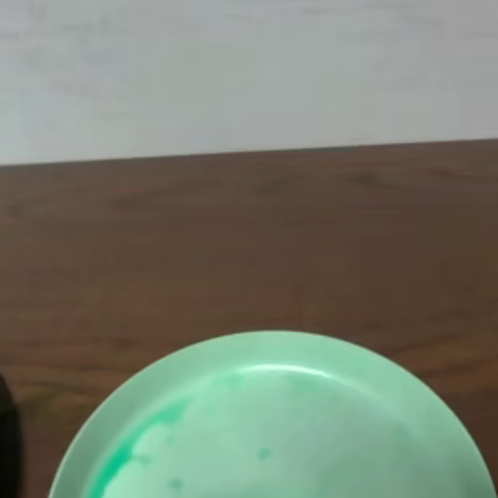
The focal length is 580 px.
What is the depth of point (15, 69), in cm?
58.0
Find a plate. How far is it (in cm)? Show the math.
Location: (274, 442)
Edge pixels: (75, 439), (470, 439)
Size in pixels = 470 - 75 = 395 px
True size ≈ 18.0 cm
Distance = focal length × true size / size in pixels = 580 × 18.0 / 395 = 26.4 cm
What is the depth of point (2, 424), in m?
0.32
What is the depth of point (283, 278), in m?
0.42
